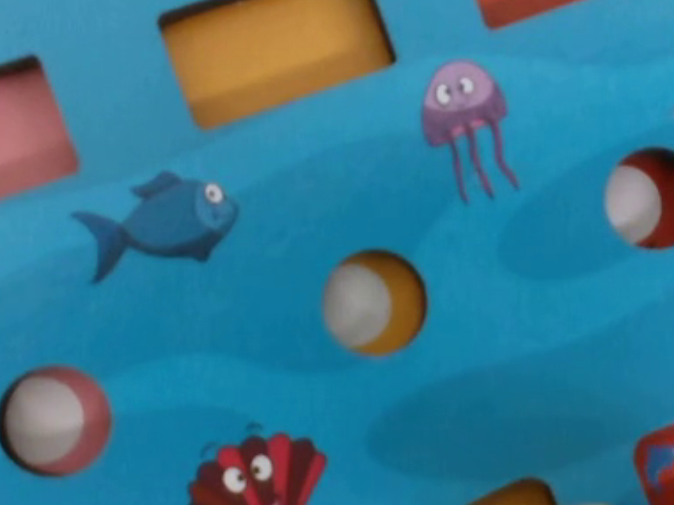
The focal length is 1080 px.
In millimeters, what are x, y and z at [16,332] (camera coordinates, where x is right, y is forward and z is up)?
(-36, 123, -9)

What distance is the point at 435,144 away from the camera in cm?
13.1

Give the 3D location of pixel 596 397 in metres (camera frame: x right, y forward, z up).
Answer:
(0.032, 0.131, -0.018)

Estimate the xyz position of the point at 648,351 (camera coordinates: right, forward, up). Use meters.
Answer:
(0.038, 0.132, -0.012)

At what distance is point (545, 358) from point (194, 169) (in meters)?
0.048

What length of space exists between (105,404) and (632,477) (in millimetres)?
64

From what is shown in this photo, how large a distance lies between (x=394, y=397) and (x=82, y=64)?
0.174ft

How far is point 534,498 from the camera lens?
5.12 inches

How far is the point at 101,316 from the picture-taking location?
0.409 feet

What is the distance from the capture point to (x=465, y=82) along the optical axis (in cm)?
13.2

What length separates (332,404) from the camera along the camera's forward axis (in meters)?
0.127

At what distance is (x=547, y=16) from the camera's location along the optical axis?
0.441 feet

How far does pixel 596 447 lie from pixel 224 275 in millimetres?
50

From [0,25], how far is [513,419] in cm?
7.5

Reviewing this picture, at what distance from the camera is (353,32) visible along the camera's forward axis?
5.28 inches

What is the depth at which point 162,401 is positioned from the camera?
0.125 meters

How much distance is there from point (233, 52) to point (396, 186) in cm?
2.5

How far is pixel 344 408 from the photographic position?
127 millimetres
